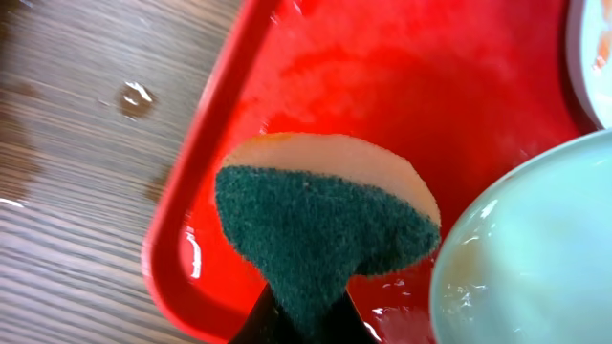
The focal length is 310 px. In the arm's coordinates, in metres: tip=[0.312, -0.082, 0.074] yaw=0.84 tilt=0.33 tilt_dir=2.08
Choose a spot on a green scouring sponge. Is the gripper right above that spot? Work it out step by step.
Green scouring sponge: pixel (328, 208)
Going straight down, the gripper lands at: (303, 282)
Error right in the image ≈ 0.003 m
Error up in the image ≈ 0.030 m
Image right, in the arm's axes = (cos(yaw), sin(yaw)) = (cos(0.84), sin(0.84)) = (0.667, 0.745)
Image up, in the arm's axes = (-sin(yaw), cos(yaw)) = (-0.745, 0.667)
Move = error right · image right + error up · image up = 0.003 · (0.667, 0.745) + 0.030 · (-0.745, 0.667) = (-0.020, 0.022) m
New position = tip + move = (0.312, -0.082) + (-0.020, 0.022) = (0.292, -0.060) m
Length of the move = √((-0.020)² + 0.022²) = 0.030 m
Lined up (within 0.02 m)? 0.030 ≥ 0.02, so no
